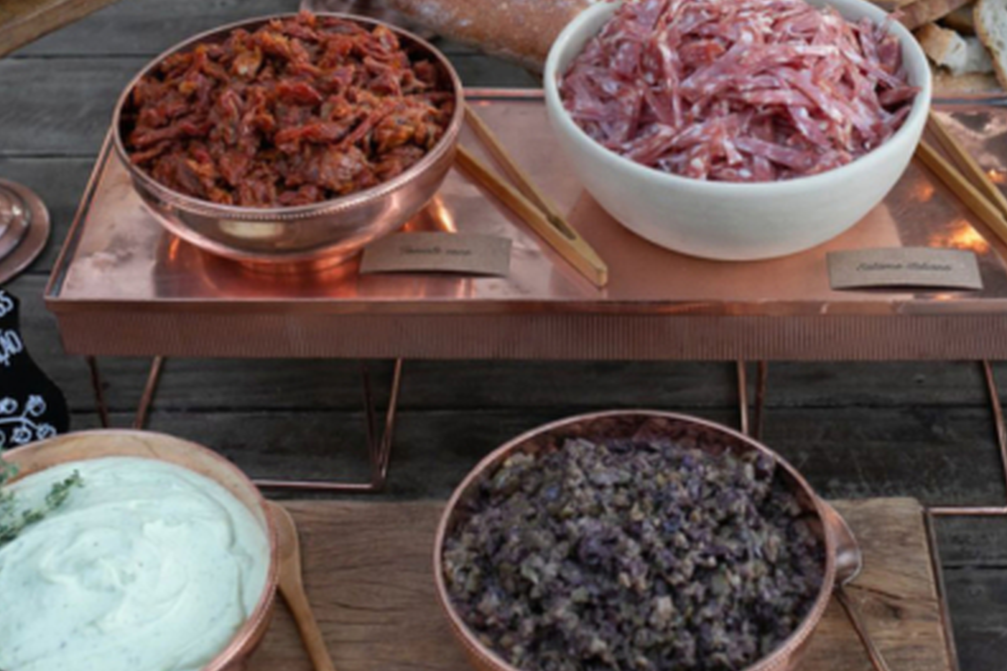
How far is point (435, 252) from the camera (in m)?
1.760
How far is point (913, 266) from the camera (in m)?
1.721
